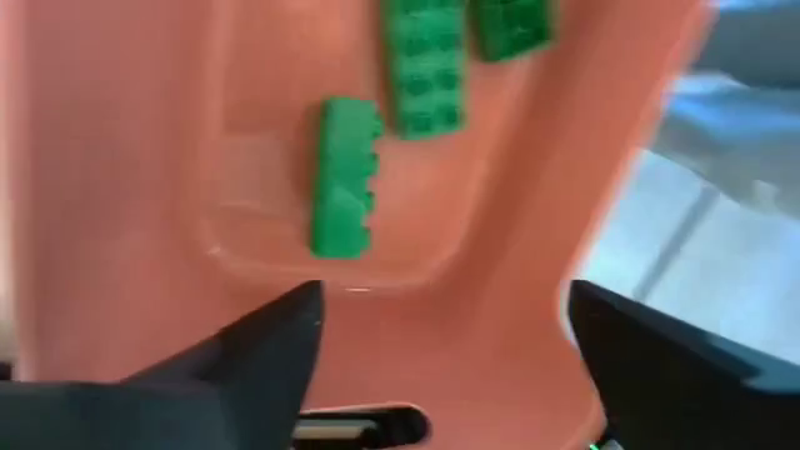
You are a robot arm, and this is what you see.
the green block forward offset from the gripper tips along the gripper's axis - 0.099 m.
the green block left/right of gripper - Left.
